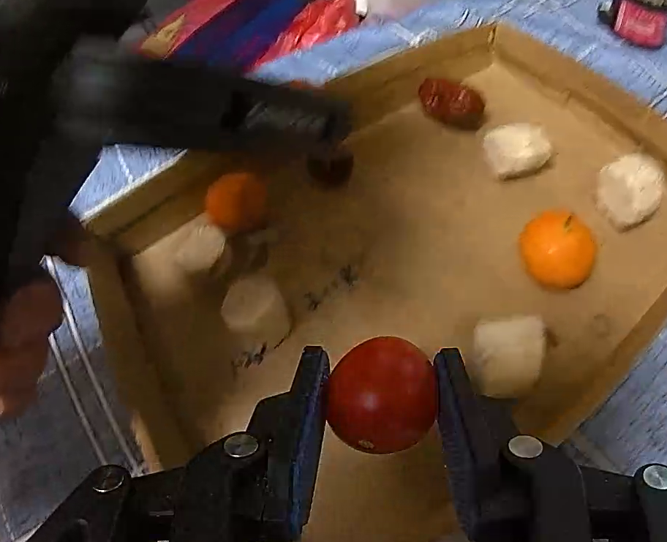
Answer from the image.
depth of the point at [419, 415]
0.099m
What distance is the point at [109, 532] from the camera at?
0.054m
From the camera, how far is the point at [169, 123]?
0.077m
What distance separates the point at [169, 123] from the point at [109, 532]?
0.071m
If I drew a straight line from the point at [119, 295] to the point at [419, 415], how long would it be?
0.165m
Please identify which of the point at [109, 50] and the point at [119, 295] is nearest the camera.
the point at [109, 50]
